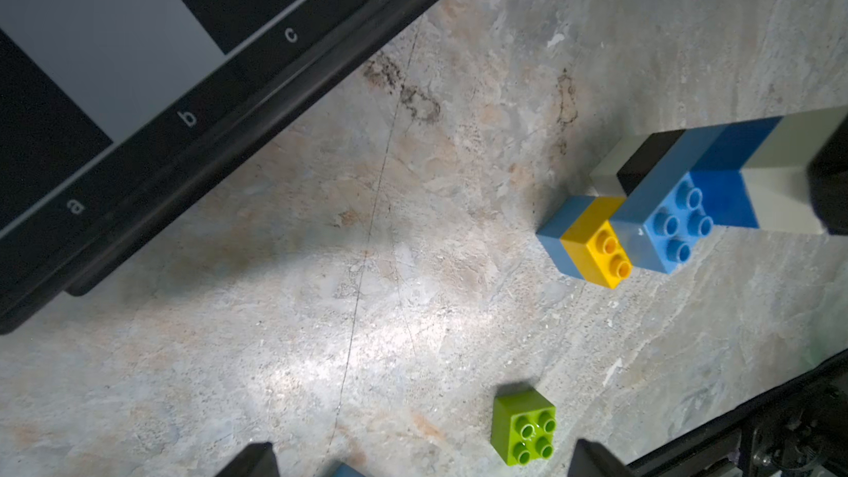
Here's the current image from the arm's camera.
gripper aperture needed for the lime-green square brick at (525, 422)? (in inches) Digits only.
1.5
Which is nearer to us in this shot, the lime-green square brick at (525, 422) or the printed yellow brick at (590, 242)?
printed yellow brick
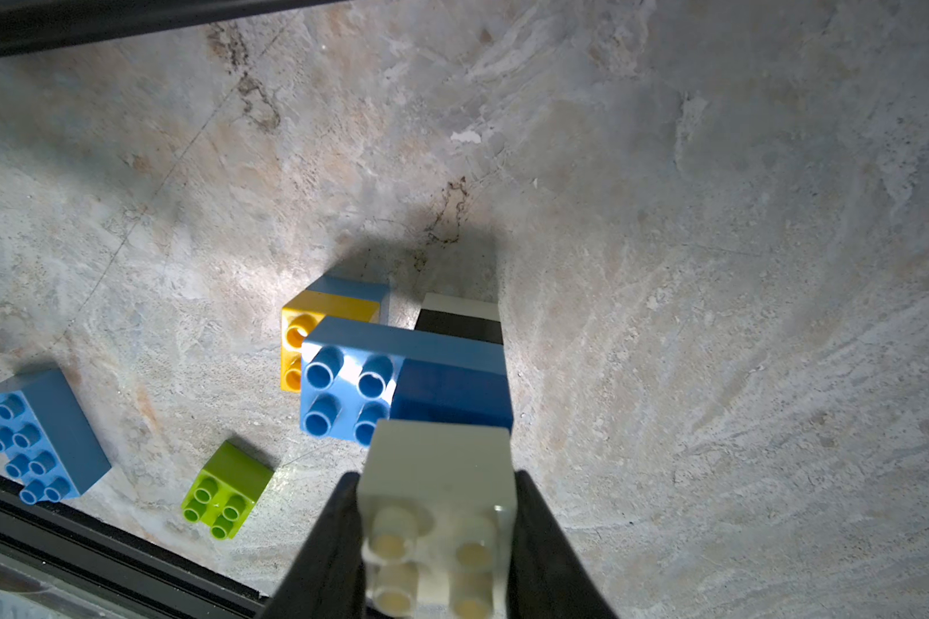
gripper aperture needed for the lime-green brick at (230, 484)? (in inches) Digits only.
1.3
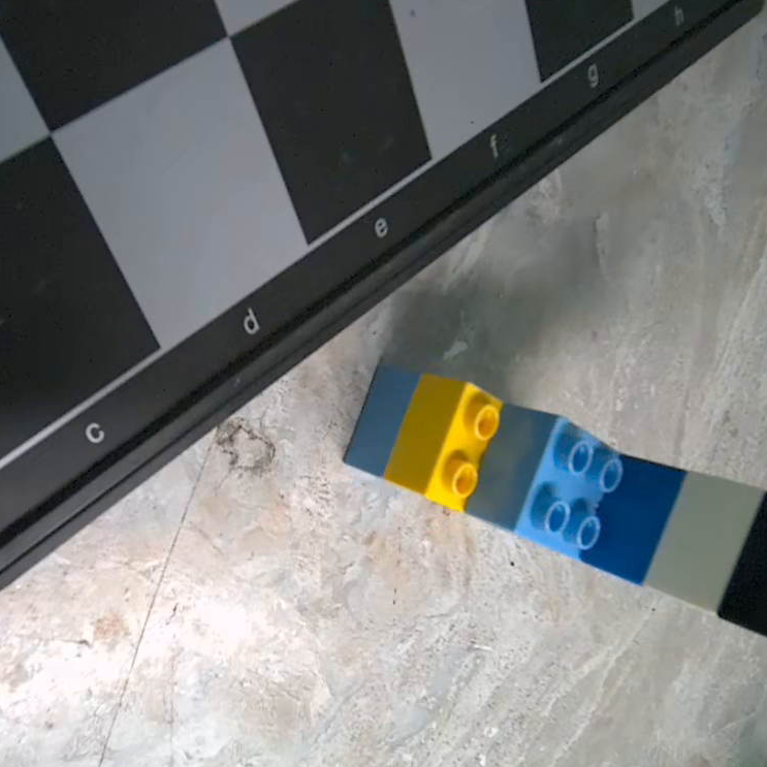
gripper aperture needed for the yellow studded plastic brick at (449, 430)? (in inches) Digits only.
0.9
